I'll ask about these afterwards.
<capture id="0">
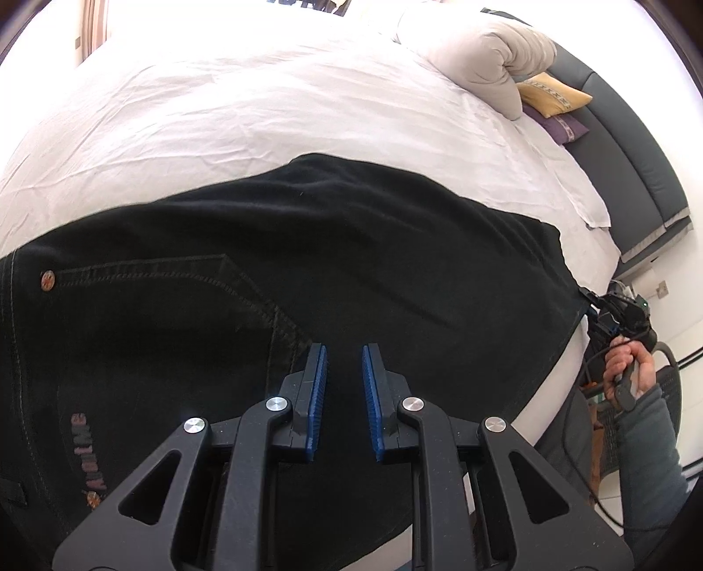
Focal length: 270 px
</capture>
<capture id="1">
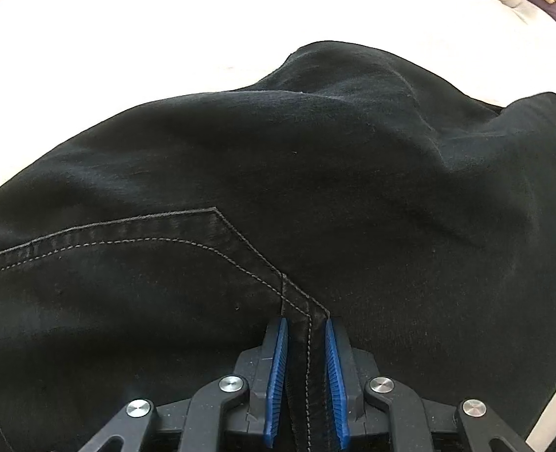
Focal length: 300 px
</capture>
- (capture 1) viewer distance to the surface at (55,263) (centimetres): 11
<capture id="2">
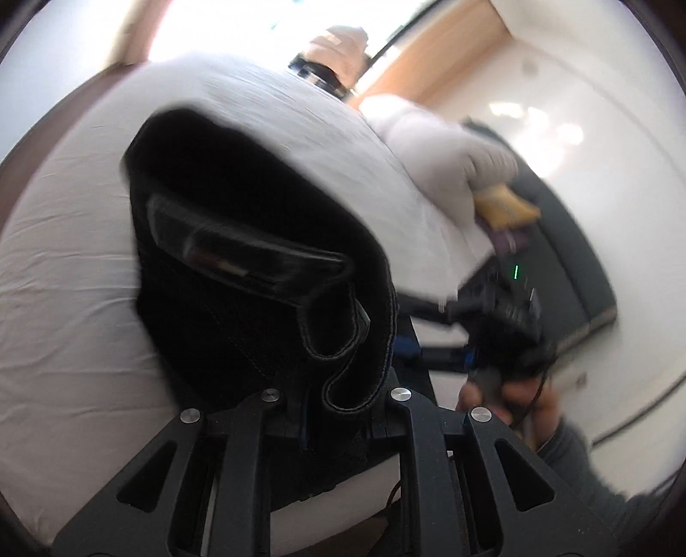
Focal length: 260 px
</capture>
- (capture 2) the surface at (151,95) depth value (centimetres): 33
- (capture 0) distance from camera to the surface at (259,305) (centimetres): 13
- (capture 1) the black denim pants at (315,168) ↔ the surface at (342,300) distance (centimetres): 6
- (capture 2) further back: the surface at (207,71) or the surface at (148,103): surface at (207,71)
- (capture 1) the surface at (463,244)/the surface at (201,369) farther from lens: surface at (463,244)
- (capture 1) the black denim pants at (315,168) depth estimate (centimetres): 14
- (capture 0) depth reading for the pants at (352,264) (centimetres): 16
